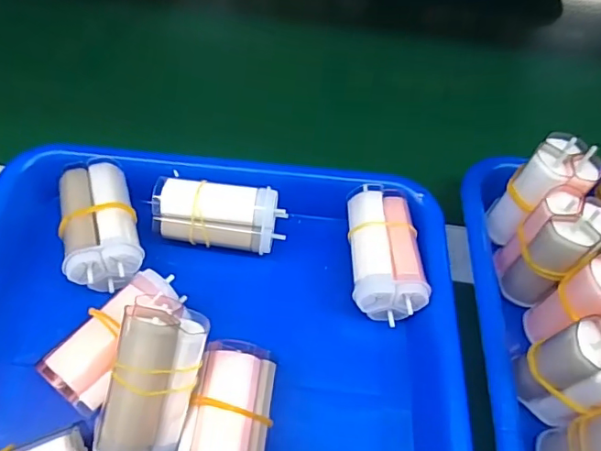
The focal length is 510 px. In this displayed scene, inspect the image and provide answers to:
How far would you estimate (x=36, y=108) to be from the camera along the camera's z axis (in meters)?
0.66

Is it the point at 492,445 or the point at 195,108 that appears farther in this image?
the point at 195,108

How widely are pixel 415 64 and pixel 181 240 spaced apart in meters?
0.45

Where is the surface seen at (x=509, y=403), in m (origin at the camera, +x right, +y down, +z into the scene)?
(0.095, 0.081, 0.233)

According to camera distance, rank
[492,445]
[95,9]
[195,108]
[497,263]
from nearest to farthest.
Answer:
[492,445]
[497,263]
[95,9]
[195,108]

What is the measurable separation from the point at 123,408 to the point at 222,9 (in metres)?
0.53

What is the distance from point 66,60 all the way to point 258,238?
50.1 cm

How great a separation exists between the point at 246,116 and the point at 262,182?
0.40 meters

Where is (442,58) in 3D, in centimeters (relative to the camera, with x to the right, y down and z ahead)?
(16.8, -19.7, 61.4)

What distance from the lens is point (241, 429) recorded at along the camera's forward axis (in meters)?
0.21

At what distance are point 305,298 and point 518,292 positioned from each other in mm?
116

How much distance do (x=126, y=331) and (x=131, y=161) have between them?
0.403 feet

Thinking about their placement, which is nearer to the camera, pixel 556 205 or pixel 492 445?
pixel 492 445

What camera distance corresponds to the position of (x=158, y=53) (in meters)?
0.65

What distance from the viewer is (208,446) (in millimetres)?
203

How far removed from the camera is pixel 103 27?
0.63 m

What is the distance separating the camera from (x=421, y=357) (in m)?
0.25

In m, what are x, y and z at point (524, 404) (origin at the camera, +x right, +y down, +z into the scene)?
(0.111, 0.089, 0.255)

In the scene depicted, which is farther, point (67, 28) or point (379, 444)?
point (67, 28)

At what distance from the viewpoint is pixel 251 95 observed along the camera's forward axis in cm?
67.3

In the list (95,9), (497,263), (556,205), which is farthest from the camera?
(95,9)

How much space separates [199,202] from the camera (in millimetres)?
270

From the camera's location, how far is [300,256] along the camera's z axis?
29.4cm
